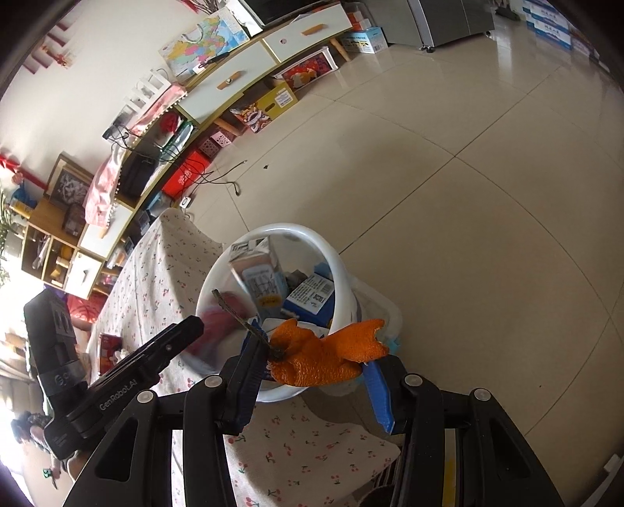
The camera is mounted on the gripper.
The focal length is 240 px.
1. What distance is there between the spot at pixel (172, 278) and the spot at pixel (391, 199)? Answer in mm.
Approximately 510 millimeters
2. In the actual world, the spot at pixel (505, 259) is how far from the spot at pixel (370, 199)? Answer in mm.
Approximately 363 millimeters
3. Can you tell how far the spot at pixel (183, 338) is from the camera? Answer in mm.
Approximately 160 millimeters
4. With the spot at pixel (505, 259) as zero, what's the depth of the spot at pixel (370, 199)? Answer in mm.
Approximately 196 millimeters
5. please estimate depth for the spot at pixel (485, 163)
Answer in mm.
Approximately 464 millimeters
6. Depth to the spot at pixel (391, 199), please. Answer in mm.
Approximately 558 millimeters
7. What is the depth value of the spot at pixel (172, 278)? Answer in mm.
Approximately 319 millimeters
